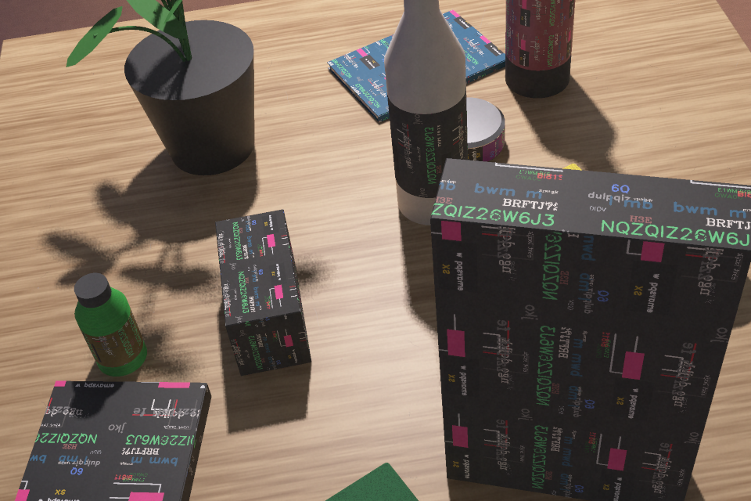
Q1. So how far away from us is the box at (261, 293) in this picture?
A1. About 918 mm

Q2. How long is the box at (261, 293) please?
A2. About 150 mm

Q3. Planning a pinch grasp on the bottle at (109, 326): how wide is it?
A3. About 47 mm

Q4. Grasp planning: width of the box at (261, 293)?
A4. About 68 mm

